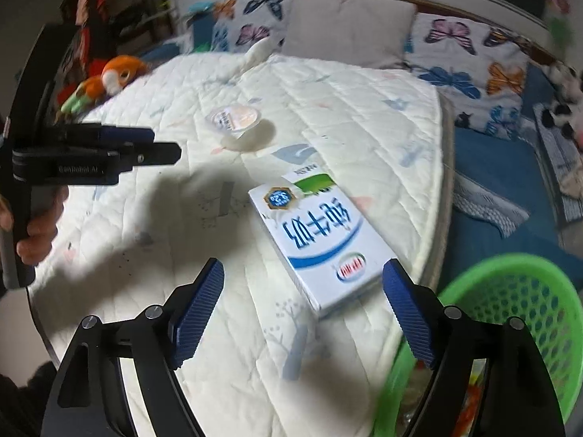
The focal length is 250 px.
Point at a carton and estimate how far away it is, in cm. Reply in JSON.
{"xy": [320, 245], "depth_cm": 15.9}
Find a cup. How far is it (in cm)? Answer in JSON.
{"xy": [237, 122], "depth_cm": 28.6}
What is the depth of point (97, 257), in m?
0.201
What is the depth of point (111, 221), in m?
0.233
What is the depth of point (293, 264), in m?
0.152
